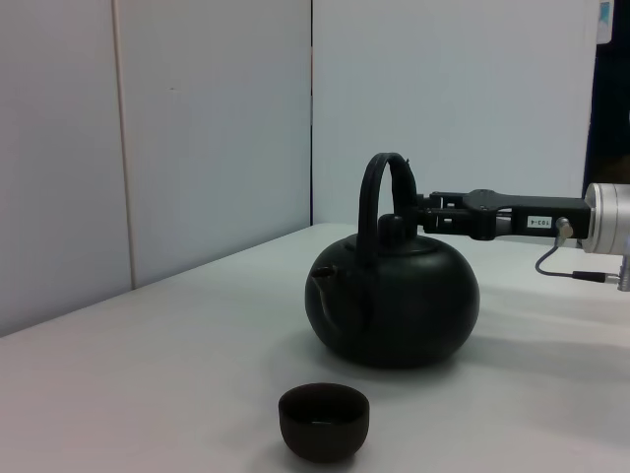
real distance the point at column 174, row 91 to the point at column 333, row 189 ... 0.366 meters.
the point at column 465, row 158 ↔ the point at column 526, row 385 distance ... 0.506 meters.
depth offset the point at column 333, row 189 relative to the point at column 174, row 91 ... 0.301 meters.
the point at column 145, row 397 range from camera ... 0.412 meters.
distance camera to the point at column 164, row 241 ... 0.691 meters.
